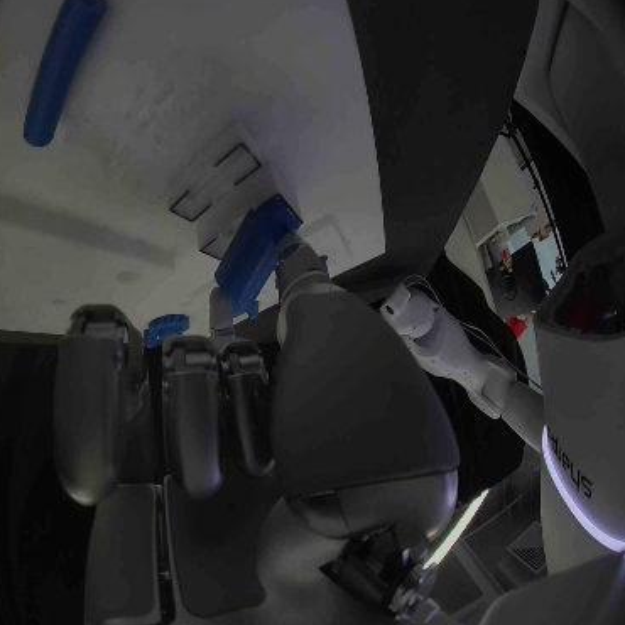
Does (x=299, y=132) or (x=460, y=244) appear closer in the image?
(x=299, y=132)

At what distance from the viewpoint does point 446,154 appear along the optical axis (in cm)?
17.0

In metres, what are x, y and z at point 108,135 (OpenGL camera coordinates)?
(-0.089, 0.066, -0.064)

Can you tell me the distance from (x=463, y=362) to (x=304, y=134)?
0.57 meters

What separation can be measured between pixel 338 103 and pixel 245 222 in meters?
0.08

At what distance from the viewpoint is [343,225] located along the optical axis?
0.22 meters

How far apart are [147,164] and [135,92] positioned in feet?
0.12

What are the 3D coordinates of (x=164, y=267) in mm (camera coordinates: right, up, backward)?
(-114, 29, -152)

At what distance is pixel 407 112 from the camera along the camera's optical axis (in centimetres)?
12.0

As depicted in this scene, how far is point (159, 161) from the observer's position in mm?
90

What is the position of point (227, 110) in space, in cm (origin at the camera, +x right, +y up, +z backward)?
(-3.7, 7.6, -8.5)

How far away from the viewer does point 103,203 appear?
0.09 m

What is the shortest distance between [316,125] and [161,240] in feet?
0.41

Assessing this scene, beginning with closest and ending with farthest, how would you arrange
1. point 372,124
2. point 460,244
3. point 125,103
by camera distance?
point 125,103
point 372,124
point 460,244

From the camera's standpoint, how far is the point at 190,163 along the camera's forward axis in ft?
0.33

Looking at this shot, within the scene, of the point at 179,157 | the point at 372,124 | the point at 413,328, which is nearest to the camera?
the point at 179,157

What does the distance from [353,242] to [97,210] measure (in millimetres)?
246

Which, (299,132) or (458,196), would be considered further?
(458,196)

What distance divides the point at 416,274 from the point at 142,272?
555mm

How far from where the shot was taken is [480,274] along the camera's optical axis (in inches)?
50.30

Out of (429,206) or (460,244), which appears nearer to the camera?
(429,206)

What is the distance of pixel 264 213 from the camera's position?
12.8cm

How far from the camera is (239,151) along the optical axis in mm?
95
